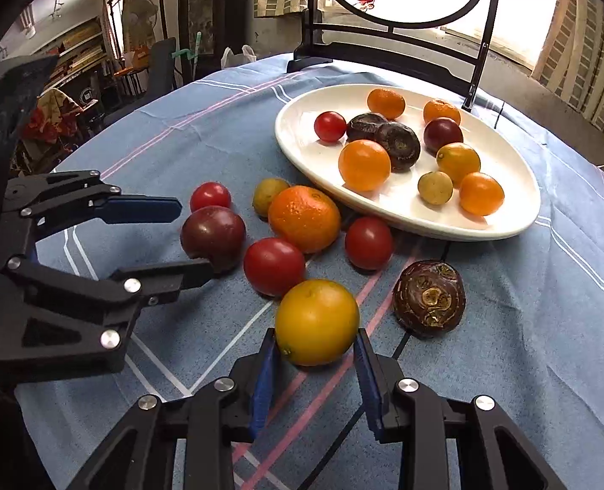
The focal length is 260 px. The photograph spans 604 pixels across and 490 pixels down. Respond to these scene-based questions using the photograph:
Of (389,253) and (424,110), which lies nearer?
(389,253)

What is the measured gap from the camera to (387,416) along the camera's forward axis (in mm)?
61

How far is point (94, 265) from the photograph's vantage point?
15.8cm

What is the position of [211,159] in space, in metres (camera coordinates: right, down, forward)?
(-0.087, -0.083, 0.232)

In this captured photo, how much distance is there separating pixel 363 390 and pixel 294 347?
0.032m

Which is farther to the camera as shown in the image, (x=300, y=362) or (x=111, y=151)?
(x=111, y=151)

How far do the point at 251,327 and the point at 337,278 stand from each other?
2.25 inches

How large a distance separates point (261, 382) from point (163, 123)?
0.368 metres

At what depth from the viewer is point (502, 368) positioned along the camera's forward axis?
105 millimetres

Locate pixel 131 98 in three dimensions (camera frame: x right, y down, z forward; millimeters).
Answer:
(-2306, -2030, 2545)

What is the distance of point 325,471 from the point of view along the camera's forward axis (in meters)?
0.084

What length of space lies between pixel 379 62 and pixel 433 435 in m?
0.542

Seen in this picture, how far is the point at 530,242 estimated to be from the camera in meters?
0.165

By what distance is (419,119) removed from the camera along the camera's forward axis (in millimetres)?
273

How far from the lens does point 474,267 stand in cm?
14.9

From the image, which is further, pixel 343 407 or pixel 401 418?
pixel 343 407

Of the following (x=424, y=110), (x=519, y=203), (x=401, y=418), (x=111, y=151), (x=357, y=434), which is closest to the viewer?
(x=401, y=418)

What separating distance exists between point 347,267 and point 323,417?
0.287 feet

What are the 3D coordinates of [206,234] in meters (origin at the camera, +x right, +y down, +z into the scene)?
(-0.051, -0.006, 0.134)

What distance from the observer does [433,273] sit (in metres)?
0.126

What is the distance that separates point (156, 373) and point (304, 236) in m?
0.112

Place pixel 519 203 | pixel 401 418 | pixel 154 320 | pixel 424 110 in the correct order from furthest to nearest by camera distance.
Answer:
pixel 424 110 > pixel 519 203 > pixel 154 320 > pixel 401 418

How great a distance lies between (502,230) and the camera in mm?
128
